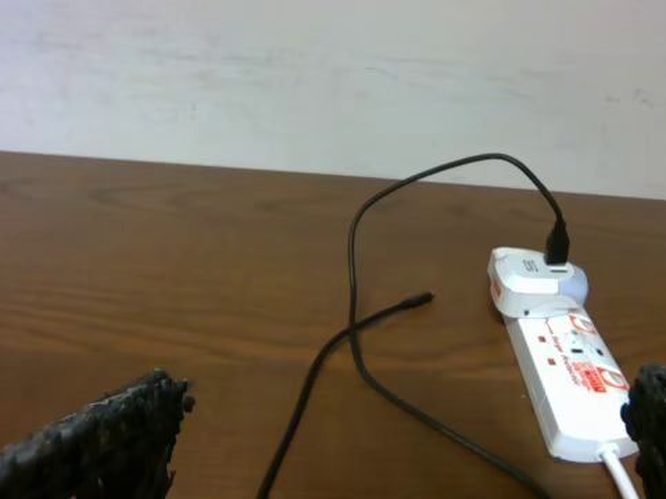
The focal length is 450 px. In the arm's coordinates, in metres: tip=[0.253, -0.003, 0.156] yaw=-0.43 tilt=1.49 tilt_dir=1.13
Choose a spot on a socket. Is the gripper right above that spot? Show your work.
Socket: at (575, 377)
Going straight down, the gripper lands: below the image
Offset right in the image: about 0.126 m
Offset up in the image: about 0.150 m
Image right, in the arm's axes = (cos(yaw), sin(yaw)) = (cos(-0.43), sin(-0.43)) = (0.909, -0.417)
Image up, in the arm's axes = (-sin(yaw), cos(yaw)) = (0.417, 0.909)
Move = offset right * image right + offset up * image up = 0.126 * (0.909, -0.417) + 0.150 * (0.417, 0.909) = (0.177, 0.084) m
New position = tip + move = (0.253, -0.003) + (0.177, 0.084) = (0.430, 0.081) m
Length of the move = sqrt(0.177^2 + 0.084^2) = 0.196 m
Lined up (within 0.02 m)? 0.196 >= 0.02, so no
